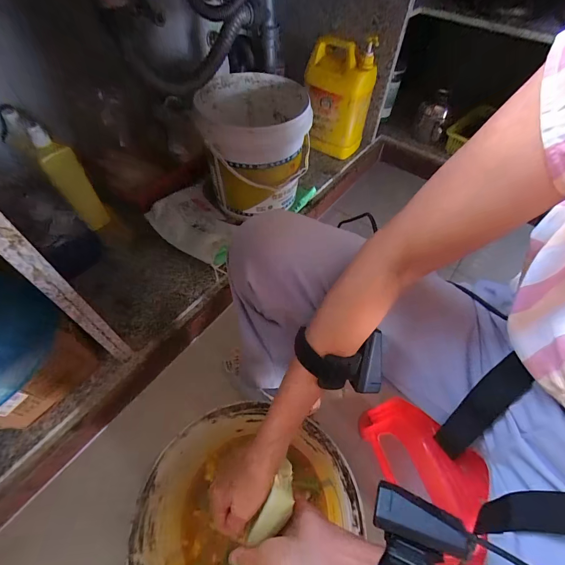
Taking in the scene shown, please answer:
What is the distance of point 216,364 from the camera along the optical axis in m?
0.75

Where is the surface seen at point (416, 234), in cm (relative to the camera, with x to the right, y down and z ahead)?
(10.4, -3.7, 23.9)

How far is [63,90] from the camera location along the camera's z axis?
0.71 meters

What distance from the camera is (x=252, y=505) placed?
304 millimetres

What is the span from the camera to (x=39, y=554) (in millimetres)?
561

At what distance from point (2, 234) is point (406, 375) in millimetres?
463

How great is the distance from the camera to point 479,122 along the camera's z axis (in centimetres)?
102.4

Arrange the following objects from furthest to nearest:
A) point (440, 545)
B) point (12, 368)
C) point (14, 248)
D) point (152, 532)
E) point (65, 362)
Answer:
point (65, 362) > point (12, 368) > point (152, 532) > point (14, 248) > point (440, 545)

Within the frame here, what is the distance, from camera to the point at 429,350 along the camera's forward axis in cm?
34.9

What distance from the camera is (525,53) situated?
914mm

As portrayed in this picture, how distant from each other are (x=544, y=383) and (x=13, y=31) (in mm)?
994

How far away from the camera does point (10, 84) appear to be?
69.4 centimetres

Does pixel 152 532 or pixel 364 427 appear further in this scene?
pixel 364 427

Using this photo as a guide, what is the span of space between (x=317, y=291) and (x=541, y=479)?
0.897 feet

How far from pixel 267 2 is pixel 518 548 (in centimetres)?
95.7

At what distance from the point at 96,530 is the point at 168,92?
3.033ft

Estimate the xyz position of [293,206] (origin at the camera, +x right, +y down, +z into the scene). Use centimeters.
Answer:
(2.9, -20.9, 85.2)

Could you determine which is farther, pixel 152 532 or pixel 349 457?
pixel 349 457

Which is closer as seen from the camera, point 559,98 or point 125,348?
point 559,98

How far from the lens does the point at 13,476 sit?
0.51 meters

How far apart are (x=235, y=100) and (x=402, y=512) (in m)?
0.86

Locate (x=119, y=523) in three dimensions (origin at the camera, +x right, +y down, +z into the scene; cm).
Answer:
(-32.7, 48.5, 62.2)

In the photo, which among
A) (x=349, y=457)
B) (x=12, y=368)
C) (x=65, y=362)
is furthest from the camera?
(x=349, y=457)
